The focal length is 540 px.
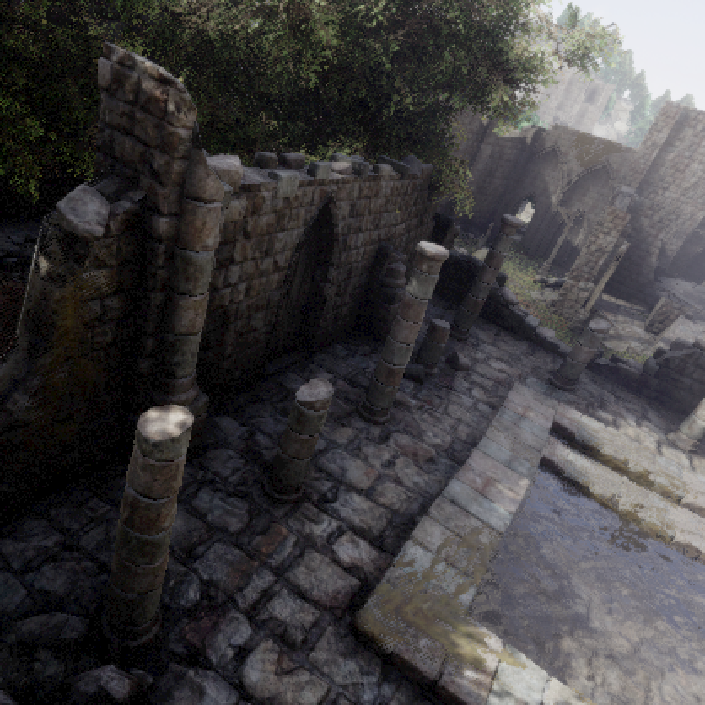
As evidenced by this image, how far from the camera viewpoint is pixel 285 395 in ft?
39.0

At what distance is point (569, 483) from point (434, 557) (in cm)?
579

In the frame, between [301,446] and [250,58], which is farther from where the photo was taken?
[250,58]

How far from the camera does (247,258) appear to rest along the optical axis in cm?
931

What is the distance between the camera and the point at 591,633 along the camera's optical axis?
925cm

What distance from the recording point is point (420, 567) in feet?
27.6

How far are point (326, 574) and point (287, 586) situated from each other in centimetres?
67

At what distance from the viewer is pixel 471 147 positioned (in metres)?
42.9

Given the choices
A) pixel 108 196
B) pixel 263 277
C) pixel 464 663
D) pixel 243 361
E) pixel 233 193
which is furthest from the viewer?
pixel 243 361

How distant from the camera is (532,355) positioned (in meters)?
18.8

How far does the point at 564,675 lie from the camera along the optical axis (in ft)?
27.4

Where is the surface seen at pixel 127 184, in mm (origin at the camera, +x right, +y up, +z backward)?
(-2865, 2112, -6603)

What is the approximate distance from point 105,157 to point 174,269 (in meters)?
1.61

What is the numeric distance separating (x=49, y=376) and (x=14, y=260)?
12.1m

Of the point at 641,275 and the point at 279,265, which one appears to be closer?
the point at 279,265

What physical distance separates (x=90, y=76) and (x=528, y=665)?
43.8 ft

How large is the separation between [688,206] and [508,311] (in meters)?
32.1

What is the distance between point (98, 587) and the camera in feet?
21.8

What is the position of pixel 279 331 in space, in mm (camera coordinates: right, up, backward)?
(-1760, 474, -12403)

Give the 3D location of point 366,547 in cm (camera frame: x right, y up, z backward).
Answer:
(19, -321, -884)

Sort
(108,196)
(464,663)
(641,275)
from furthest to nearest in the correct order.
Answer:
(641,275) → (464,663) → (108,196)

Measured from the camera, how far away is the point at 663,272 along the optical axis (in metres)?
40.8

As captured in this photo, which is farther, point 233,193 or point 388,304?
point 388,304
